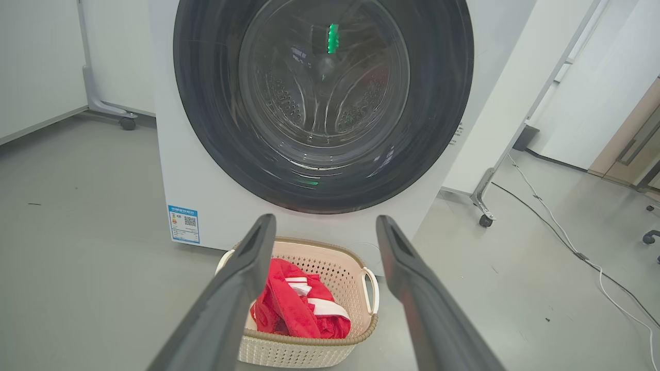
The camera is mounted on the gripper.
Prompt: camera distance: the door seen at (x=216, y=129) less than the spot at pixel (x=137, y=43)? Return a boolean.
Response: true

Prompt: By what amount is the spot at pixel (x=116, y=322) deeper than the spot at pixel (x=260, y=346)?
Response: around 8.0 centimeters

Prompt: Any idea how far the door seen at (x=216, y=129) is from the spot at pixel (x=562, y=116)?
Response: around 371.7 centimeters

Prompt: Distance from the spot at pixel (x=355, y=256) to the spot at pixel (x=260, y=346)?
Response: around 26.6 centimeters

Prompt: Estimate how far the spot at pixel (x=304, y=250) lies from the spot at pixel (x=169, y=289) in the physical scene.
Response: around 31.0 centimeters

